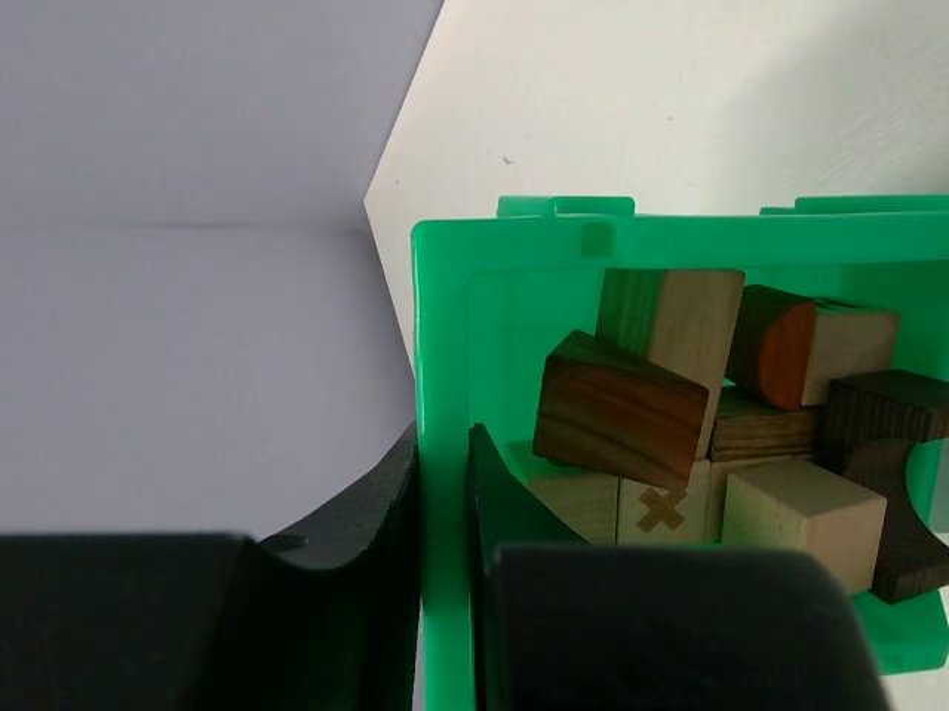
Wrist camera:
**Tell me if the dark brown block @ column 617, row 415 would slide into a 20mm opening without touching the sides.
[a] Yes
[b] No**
[b] No

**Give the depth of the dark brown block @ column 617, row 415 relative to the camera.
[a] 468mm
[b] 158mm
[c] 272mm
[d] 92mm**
[b] 158mm

